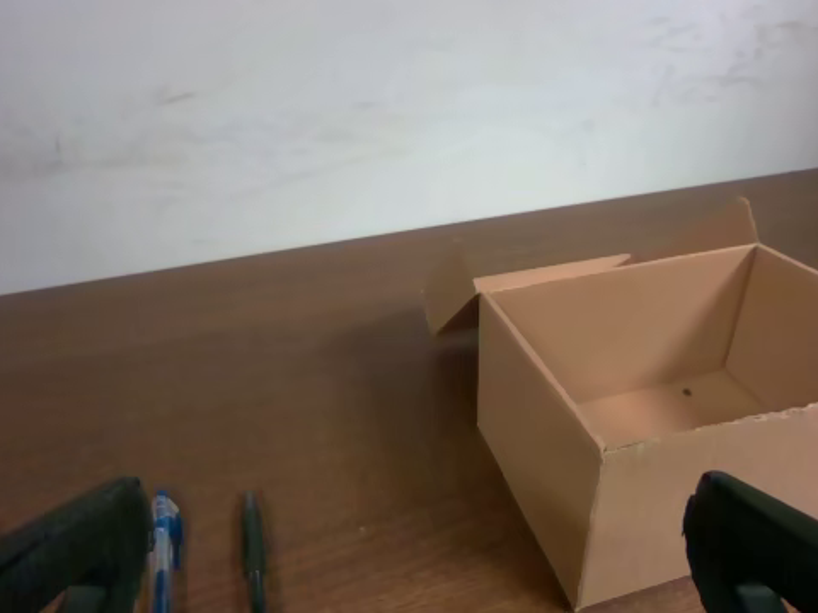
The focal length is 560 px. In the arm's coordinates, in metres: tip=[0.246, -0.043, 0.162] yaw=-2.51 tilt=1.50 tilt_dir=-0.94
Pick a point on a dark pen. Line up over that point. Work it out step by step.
Dark pen: pixel (253, 525)
Where the gripper would land: below the image
Gap right in the image ≈ -0.101 m
Gap up in the image ≈ 0.132 m
Image right, in the arm's axes = (cos(yaw), sin(yaw)) = (cos(-2.51), sin(-2.51)) = (-0.807, -0.590)
Image up, in the arm's axes = (-sin(yaw), cos(yaw)) = (0.590, -0.807)
Move = gap right * image right + gap up * image up = -0.101 * (-0.807, -0.590) + 0.132 * (0.590, -0.807) = (0.159, -0.047) m
Goal = tip + move = (0.246, -0.043) + (0.159, -0.047) = (0.405, -0.090) m
Distance to move = sqrt(0.159^2 + (-0.047)^2) = 0.166 m
Lined up already (within 0.02 m)? 0.166 >= 0.02, so no
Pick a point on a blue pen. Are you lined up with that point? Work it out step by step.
Blue pen: pixel (166, 511)
Where the gripper would land: below the image
Gap right in the image ≈ -0.152 m
Gap up in the image ≈ 0.142 m
Image right, in the arm's axes = (cos(yaw), sin(yaw)) = (cos(-2.51), sin(-2.51)) = (-0.807, -0.590)
Image up, in the arm's axes = (-sin(yaw), cos(yaw)) = (0.590, -0.807)
Move = gap right * image right + gap up * image up = -0.152 * (-0.807, -0.590) + 0.142 * (0.590, -0.807) = (0.206, -0.025) m
Goal = tip + move = (0.246, -0.043) + (0.206, -0.025) = (0.452, -0.068) m
Distance to move = sqrt(0.206^2 + (-0.025)^2) = 0.208 m
Lined up (within 0.02 m)? 0.208 >= 0.02, so no
